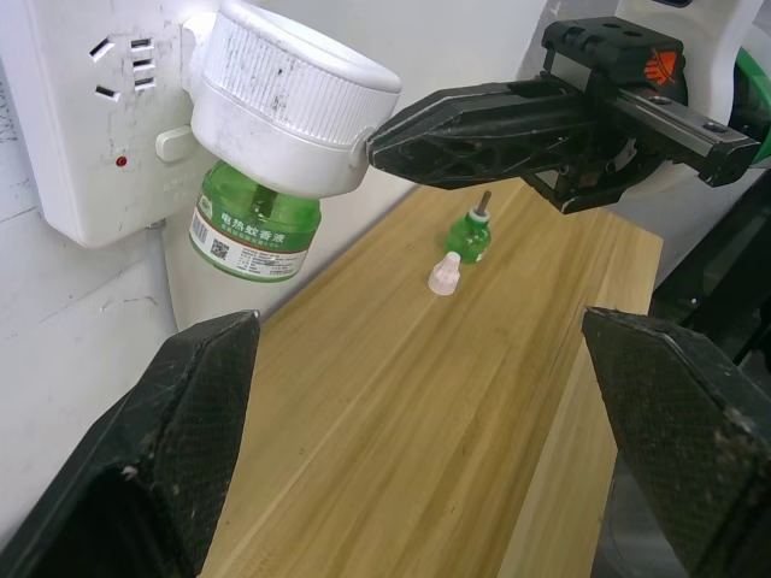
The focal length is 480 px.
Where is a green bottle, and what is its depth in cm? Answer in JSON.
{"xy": [249, 229], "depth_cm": 16.6}
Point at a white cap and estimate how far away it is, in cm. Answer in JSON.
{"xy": [446, 276], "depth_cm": 44.4}
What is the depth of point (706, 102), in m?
0.158
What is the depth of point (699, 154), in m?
0.132
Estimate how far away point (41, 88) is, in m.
0.137
